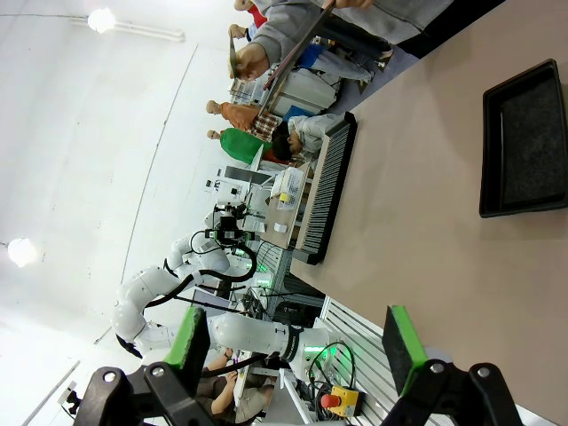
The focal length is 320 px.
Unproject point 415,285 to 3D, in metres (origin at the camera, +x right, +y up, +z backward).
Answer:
(0.215, -0.107, -0.494)

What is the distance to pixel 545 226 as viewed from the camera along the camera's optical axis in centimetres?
27.6

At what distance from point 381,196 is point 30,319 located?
17.961 ft

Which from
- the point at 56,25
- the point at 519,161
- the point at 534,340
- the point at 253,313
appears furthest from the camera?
the point at 56,25

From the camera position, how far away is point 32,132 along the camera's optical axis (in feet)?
14.266

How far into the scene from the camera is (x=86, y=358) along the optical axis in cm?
352.1

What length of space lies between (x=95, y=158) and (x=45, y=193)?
1.154 metres

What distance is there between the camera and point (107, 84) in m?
4.864

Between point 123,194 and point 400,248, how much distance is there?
545.4cm

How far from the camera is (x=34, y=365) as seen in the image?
8.885 ft

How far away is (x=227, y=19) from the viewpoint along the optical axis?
15.209ft

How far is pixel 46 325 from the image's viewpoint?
3.811 m

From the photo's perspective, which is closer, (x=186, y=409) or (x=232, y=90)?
(x=186, y=409)

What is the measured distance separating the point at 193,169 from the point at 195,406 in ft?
18.649

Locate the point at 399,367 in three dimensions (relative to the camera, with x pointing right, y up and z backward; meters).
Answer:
(0.044, -0.057, -0.109)

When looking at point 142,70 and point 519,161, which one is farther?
point 142,70

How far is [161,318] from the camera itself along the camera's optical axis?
4.956m

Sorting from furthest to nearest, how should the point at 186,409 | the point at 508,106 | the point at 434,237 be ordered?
the point at 434,237, the point at 508,106, the point at 186,409

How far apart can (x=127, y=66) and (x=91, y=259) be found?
3617mm

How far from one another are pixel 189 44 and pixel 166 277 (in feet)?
19.161

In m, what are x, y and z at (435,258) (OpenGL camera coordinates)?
(0.236, -0.060, -0.466)

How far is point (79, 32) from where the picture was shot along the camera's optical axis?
14.829 feet

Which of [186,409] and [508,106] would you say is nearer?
[186,409]
